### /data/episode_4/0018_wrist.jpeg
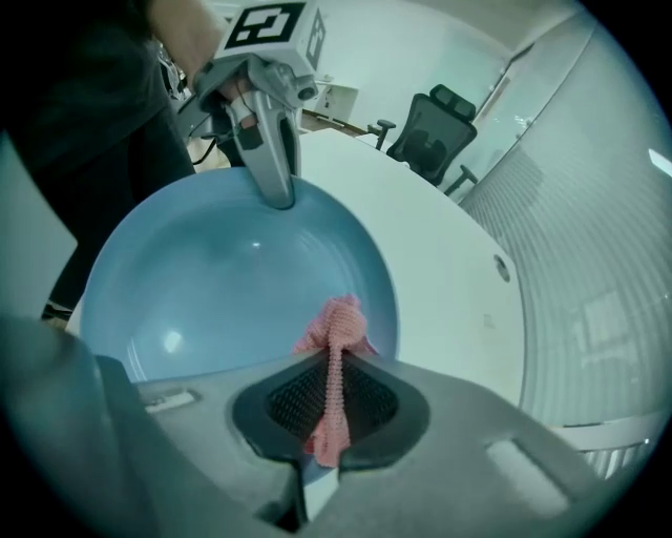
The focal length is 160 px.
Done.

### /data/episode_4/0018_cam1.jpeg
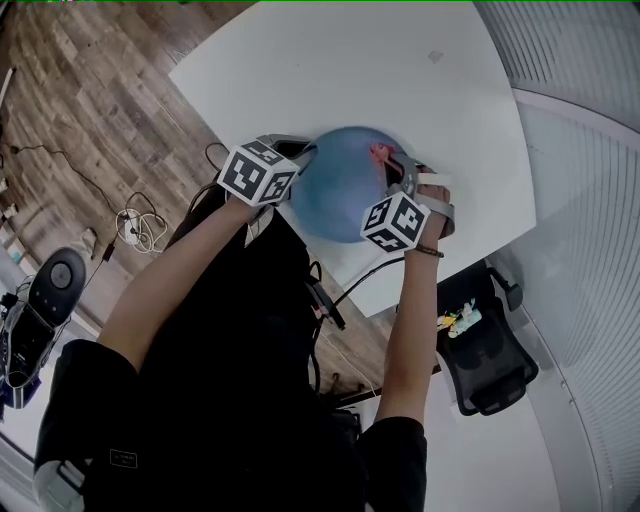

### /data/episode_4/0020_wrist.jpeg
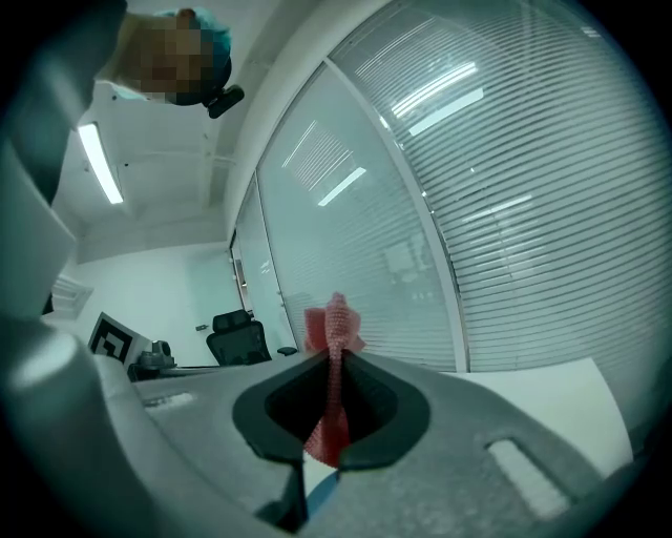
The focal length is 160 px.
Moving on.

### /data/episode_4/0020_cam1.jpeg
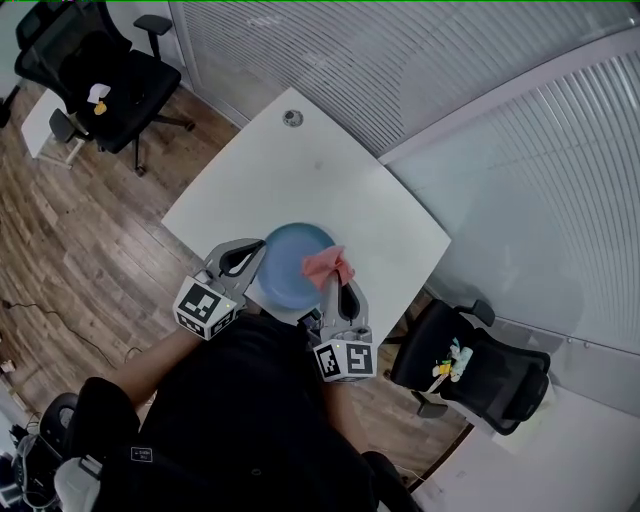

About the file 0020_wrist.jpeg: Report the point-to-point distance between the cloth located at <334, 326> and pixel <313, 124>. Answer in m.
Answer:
1.085 m or so.
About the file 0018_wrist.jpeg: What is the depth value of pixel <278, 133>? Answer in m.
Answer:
0.111 m.
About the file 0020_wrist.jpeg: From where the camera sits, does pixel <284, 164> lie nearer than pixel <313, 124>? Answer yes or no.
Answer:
No.
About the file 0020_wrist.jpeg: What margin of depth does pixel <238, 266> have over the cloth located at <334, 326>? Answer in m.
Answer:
2.727 m behind.
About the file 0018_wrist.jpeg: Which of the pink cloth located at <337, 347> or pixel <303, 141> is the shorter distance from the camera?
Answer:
Closer: the pink cloth located at <337, 347>
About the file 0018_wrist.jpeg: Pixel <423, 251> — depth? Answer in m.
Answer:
I'd estimate 0.198 m.
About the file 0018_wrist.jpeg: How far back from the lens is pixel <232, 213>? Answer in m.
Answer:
It's about 0.142 m away.
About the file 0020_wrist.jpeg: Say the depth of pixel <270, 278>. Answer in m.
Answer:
I'd estimate 1.365 m.
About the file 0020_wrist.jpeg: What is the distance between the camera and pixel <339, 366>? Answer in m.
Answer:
Roughly 0.095 m.
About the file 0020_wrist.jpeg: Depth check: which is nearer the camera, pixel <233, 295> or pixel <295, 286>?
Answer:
Pixel <295, 286> is nearer.
